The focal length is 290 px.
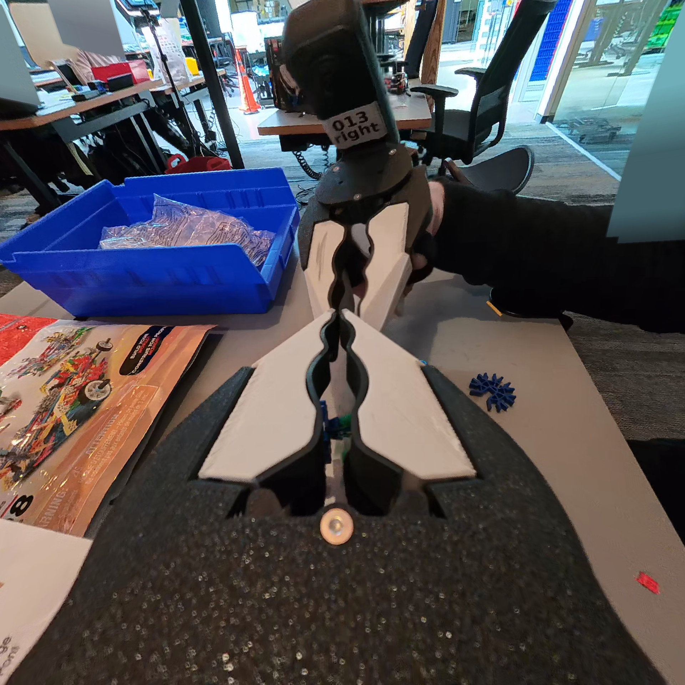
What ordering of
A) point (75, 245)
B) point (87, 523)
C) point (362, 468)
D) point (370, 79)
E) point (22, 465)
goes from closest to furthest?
1. point (362, 468)
2. point (370, 79)
3. point (87, 523)
4. point (22, 465)
5. point (75, 245)

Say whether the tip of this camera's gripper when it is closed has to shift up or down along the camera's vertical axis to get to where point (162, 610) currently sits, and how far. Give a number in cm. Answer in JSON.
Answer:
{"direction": "down", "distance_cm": 5.5}

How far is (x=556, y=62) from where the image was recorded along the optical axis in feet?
9.858

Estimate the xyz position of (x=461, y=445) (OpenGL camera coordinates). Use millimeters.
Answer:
(29, -25, -70)

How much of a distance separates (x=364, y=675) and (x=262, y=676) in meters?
0.013

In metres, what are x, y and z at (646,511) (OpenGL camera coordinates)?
(0.207, -0.115, -0.196)

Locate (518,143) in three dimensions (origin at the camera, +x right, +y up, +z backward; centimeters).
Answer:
(174.2, 196.9, -285.0)

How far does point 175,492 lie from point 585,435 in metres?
0.291

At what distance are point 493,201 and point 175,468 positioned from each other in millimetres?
318

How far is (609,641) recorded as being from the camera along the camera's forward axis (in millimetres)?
42

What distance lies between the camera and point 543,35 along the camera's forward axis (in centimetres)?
340.7

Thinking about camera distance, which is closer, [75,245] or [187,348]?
[187,348]

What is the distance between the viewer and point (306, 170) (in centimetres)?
194.3

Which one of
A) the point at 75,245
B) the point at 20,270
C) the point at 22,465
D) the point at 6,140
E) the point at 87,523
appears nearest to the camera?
the point at 87,523

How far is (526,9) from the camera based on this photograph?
1.155 metres

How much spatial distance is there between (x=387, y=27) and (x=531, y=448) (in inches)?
238.41

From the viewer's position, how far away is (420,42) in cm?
219.3

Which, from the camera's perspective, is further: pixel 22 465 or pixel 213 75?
pixel 213 75

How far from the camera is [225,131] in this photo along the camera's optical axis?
1152mm

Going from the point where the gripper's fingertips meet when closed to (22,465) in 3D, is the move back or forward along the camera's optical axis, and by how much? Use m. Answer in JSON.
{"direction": "forward", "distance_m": 0.094}

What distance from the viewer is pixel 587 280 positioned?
285mm

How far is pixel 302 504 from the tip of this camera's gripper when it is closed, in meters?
0.152

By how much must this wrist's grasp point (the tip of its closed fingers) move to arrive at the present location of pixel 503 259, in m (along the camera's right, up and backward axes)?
(0.160, 0.068, -0.135)

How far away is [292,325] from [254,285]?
6.2 centimetres

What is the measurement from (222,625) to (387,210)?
0.198 metres

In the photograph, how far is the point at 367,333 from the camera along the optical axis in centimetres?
11.3

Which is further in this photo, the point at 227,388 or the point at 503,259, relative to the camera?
the point at 503,259
